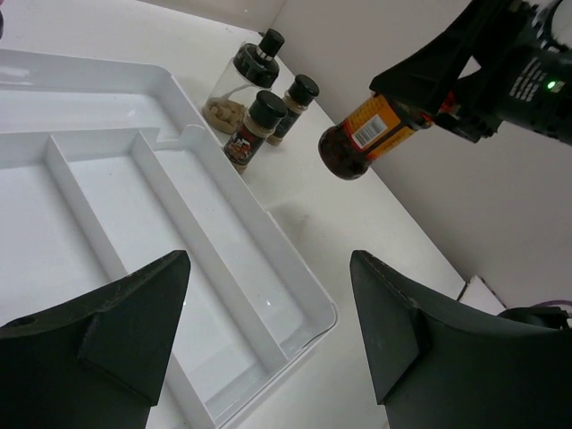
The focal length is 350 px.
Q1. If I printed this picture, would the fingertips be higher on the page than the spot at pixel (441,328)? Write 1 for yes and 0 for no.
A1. 1

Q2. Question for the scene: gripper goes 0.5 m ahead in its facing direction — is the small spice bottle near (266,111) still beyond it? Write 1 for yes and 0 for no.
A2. 0

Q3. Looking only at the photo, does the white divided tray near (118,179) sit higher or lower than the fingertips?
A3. higher

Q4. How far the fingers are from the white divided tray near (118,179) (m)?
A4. 0.246 m

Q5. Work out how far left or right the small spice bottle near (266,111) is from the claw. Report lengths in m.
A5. 0.009 m left

